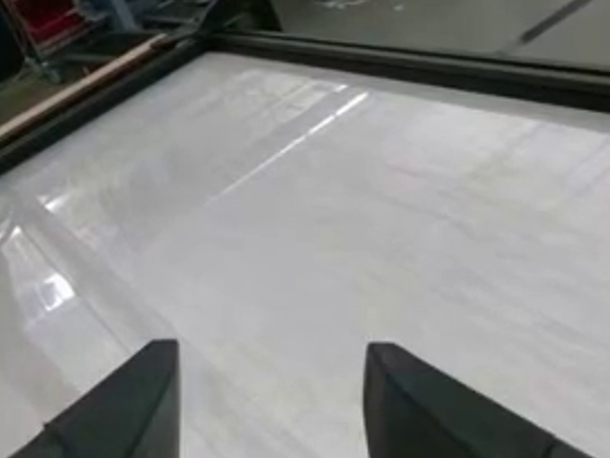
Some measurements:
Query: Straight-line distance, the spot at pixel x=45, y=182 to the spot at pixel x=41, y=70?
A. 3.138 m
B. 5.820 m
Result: A
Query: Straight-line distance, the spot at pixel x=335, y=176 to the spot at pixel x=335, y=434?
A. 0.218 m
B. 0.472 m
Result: A
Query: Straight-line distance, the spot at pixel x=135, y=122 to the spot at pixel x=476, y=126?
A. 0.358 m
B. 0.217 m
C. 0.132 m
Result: A
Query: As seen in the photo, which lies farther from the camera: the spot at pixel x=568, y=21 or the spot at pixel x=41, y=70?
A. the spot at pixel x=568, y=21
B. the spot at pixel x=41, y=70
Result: B
